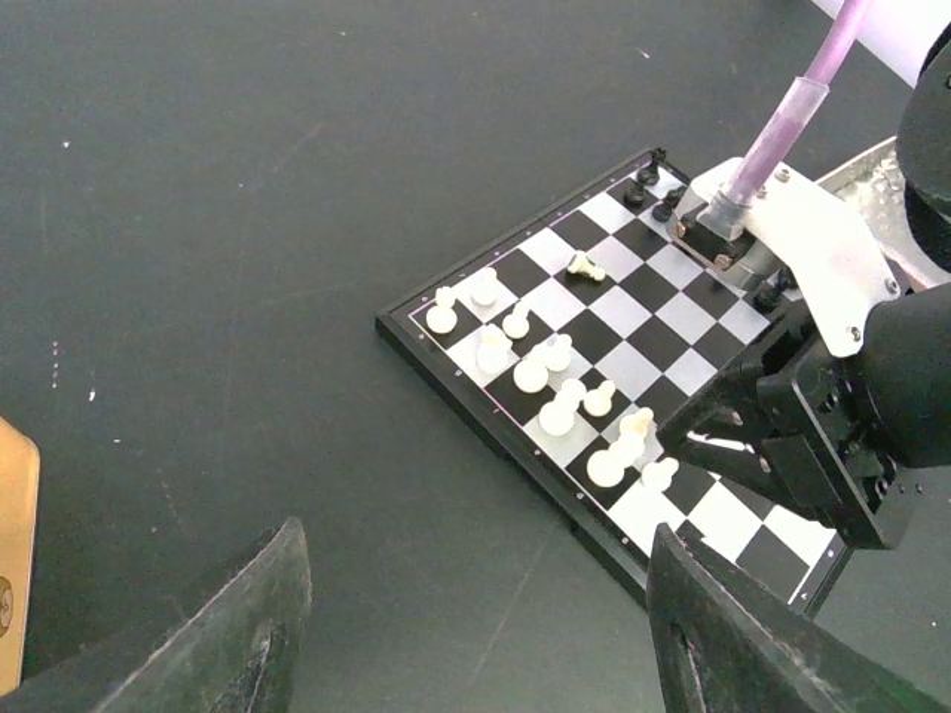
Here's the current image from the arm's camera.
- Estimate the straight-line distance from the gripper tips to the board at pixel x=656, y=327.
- 12.0 inches.
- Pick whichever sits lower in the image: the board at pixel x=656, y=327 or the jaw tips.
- The jaw tips.
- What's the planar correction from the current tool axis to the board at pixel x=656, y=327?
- 4.3 inches right, then 2.8 inches down.
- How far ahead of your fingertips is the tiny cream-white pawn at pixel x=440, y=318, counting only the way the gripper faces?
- 9.7 inches.
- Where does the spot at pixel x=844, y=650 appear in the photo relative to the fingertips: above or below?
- Below.
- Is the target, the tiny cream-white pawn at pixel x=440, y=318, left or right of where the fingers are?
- Left.
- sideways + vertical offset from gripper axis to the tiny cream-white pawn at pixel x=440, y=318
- 1.0 inches left, then 2.1 inches down.
